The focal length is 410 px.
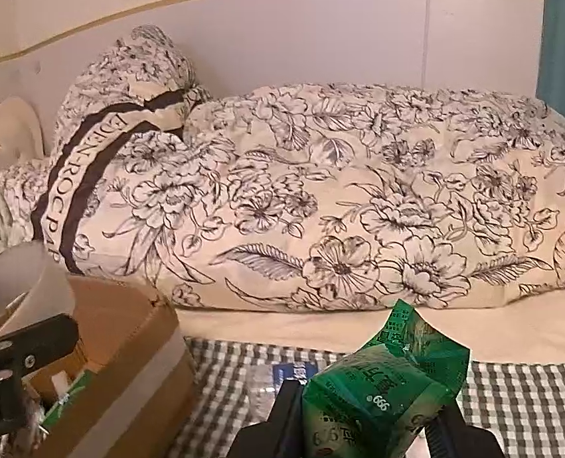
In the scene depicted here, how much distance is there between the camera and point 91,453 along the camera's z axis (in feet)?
0.913

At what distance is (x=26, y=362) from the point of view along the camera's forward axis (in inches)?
5.32

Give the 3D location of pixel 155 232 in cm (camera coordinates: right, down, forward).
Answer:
(-19.5, 0.2, 60.8)

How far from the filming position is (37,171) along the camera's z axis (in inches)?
29.99

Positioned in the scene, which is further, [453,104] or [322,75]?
[322,75]

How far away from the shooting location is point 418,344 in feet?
0.366

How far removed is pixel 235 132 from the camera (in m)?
0.738

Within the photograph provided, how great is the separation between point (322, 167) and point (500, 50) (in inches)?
28.84

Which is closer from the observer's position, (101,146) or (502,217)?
(502,217)

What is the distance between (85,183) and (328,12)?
843 mm

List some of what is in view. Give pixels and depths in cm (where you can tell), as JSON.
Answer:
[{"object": "box", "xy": [128, 373], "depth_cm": 33.6}, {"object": "crumpled green packet", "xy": [380, 406], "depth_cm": 9.0}, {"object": "ring", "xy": [8, 300]}]

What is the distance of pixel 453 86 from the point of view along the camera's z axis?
1068mm

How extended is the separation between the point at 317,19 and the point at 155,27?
1.584 feet

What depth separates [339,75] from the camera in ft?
3.839

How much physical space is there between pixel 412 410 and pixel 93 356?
22.01 inches

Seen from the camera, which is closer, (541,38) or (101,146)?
(101,146)

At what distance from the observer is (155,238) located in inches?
23.87

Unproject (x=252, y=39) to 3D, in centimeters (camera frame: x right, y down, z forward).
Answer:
(-11.7, -59.9, 120.3)
